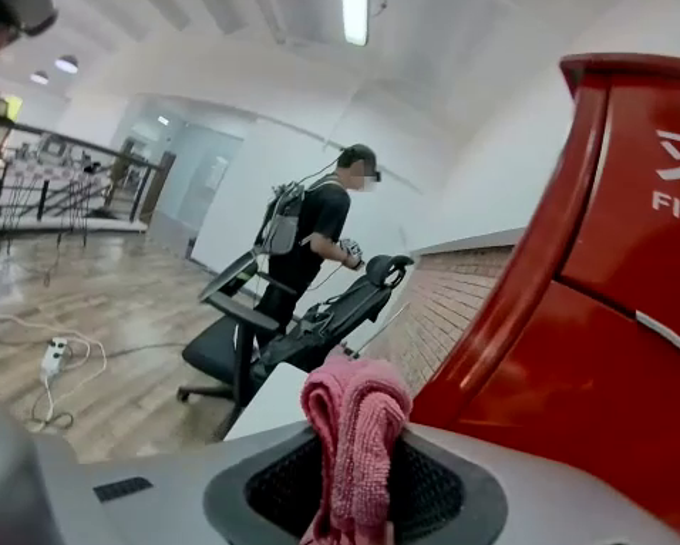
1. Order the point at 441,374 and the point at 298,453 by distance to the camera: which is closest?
The point at 298,453.
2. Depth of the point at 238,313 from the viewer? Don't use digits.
Six hundred thirty-seven millimetres.
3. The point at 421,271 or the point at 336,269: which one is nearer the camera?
The point at 421,271.
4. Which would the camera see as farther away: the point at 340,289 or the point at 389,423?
The point at 340,289.
